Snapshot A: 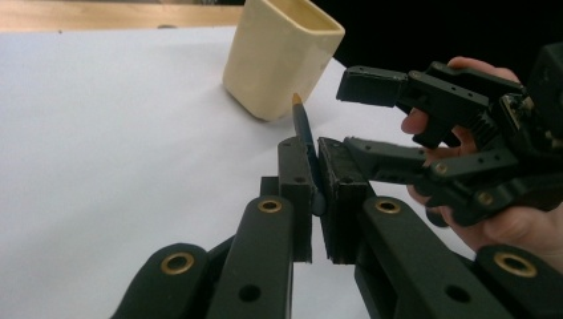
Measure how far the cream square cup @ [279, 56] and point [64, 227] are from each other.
~0.207 m

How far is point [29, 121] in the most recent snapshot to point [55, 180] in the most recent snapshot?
~0.057 m

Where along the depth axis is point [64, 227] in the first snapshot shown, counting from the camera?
~0.172 m

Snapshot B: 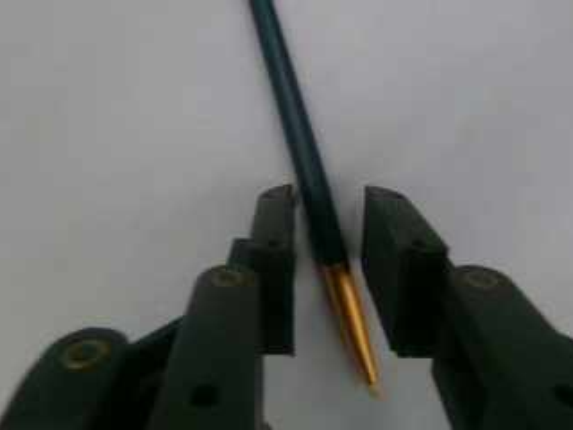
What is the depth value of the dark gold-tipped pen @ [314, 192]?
~0.105 m

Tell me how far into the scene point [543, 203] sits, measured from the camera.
~0.113 m

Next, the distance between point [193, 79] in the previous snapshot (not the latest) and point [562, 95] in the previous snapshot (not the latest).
~0.303 m

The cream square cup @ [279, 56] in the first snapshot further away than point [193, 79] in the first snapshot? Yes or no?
no

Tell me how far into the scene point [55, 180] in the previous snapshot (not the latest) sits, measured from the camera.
~0.188 m

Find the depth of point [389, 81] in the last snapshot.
~0.109 m

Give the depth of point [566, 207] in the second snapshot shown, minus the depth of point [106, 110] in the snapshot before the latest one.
-0.130 m

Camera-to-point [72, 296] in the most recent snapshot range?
~0.110 m

